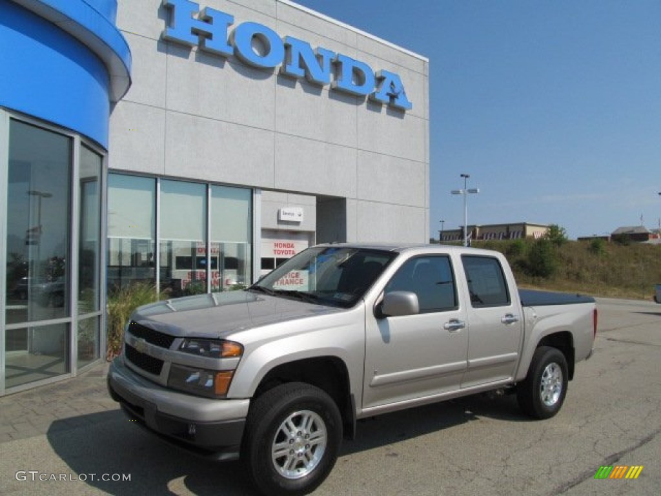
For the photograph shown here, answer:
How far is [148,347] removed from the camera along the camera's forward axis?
13.3ft

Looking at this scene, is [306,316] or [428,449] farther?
[428,449]

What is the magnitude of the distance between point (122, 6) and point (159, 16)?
0.74 m

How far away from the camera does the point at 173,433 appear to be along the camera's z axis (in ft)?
11.8

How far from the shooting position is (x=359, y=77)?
599 inches

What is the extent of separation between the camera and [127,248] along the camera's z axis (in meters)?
11.1

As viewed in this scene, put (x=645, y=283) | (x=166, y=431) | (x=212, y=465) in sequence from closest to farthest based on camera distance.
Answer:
(x=166, y=431) → (x=212, y=465) → (x=645, y=283)

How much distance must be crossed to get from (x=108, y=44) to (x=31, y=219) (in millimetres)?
2559

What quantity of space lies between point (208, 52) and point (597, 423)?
10284 millimetres

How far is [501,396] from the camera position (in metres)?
7.08

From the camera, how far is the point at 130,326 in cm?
454

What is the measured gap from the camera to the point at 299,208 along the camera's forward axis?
14117 millimetres

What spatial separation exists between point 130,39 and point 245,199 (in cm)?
417

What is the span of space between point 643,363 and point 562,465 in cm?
611

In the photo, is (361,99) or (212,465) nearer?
(212,465)

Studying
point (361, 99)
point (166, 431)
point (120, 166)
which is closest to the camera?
point (166, 431)

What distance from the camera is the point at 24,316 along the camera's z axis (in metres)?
6.73

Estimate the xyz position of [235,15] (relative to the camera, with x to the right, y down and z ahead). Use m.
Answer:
(-2.15, -5.24, 12.63)

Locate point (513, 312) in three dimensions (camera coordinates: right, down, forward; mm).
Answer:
(1857, 658, 5672)

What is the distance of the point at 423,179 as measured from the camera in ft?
55.5

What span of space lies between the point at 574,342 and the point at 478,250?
1794mm

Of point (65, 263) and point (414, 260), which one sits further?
point (65, 263)

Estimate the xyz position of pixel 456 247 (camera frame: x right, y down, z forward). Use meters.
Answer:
(1.22, -0.01, 5.42)
